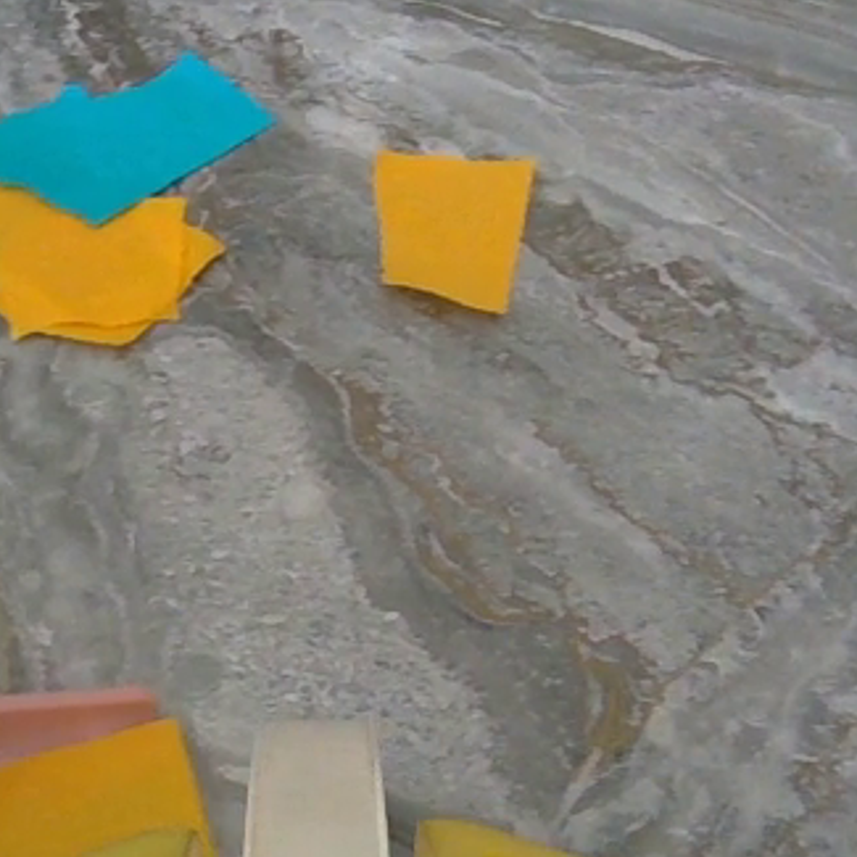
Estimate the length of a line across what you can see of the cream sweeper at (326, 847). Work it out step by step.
Real size ~ 1.3 cm
Edges: (243, 847), (388, 847)
Apparent size = 388 - 243 = 145 px
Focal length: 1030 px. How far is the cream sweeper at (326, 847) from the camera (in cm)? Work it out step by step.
Depth = focal length * real size / apparent size = 1030 * 1.3 / 145 = 9.2 cm
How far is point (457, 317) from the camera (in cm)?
30.6
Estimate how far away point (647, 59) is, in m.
0.361
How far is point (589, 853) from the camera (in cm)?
23.5
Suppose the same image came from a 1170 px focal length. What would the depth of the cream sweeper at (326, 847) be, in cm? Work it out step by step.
Depth = focal length * real size / apparent size = 1170 * 1.3 / 145 = 10.5 cm
